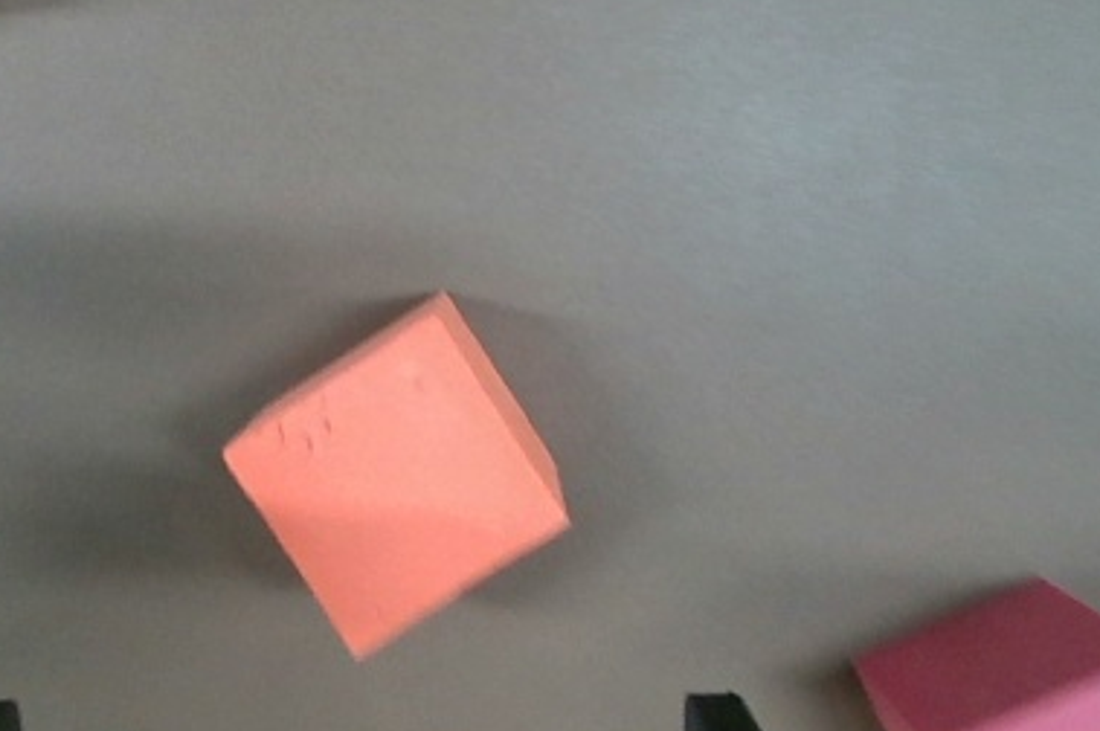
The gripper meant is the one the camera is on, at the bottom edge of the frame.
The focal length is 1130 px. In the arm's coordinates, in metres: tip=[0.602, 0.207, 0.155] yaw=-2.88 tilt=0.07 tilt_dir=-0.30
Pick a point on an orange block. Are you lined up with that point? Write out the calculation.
Orange block: at (401, 474)
Where the gripper would land: (406, 524)
Offset right in the picture ≈ -0.001 m
Offset up in the picture ≈ 0.012 m
Picture right, in the arm's axes = (cos(yaw), sin(yaw)) = (cos(-2.88), sin(-2.88)) = (-0.966, -0.259)
Picture up, in the arm's axes = (-sin(yaw), cos(yaw)) = (0.259, -0.966)
Move = offset right × picture right + offset up × picture up = -0.001 × (-0.966, -0.259) + 0.012 × (0.259, -0.966) = (0.004, -0.011) m
Target = tip + move = (0.602, 0.207) + (0.004, -0.011) = (0.606, 0.196) m
Distance to move = √(0.004² + (-0.011)²) = 0.012 m
Lined up (within 0.02 m)? 0.012 < 0.02, so yes
